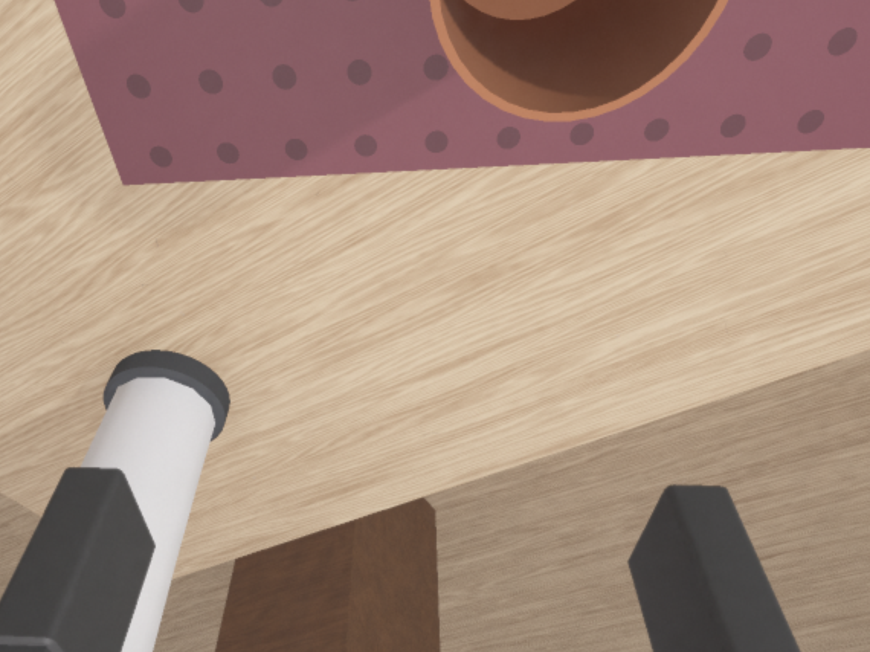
### hmm, pixel x=791, y=86... left of my hand or right? Reply in plain English.
Right.

### hmm, pixel x=417, y=338... left of my hand or right? Reply in plain English.
Right.

### hmm, pixel x=777, y=179... left of my hand or right? Reply in plain English.
Right.

### Range to pixel x=791, y=86? Use m. Reply in plain English.
Roughly 0.314 m from the viewpoint.

### Question for the scene: gripper goes 0.1 m ahead in its facing direction — is pixel x=777, y=179 still beyond it? Yes or no?
yes

